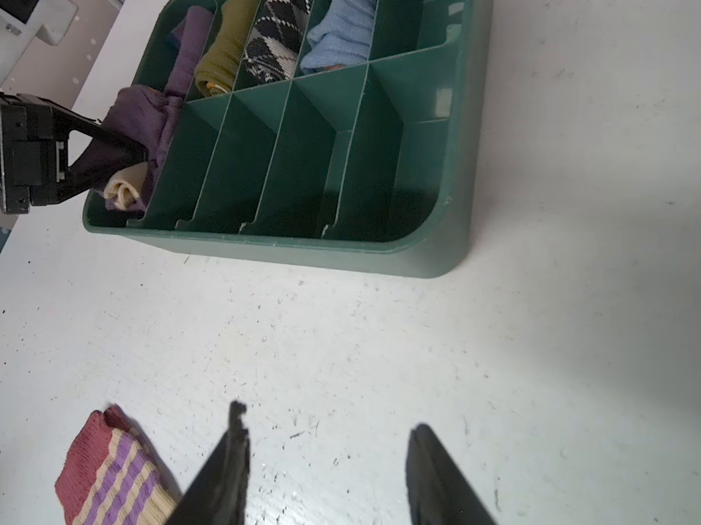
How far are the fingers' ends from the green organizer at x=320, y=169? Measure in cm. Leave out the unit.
22
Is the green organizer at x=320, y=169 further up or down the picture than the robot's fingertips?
up
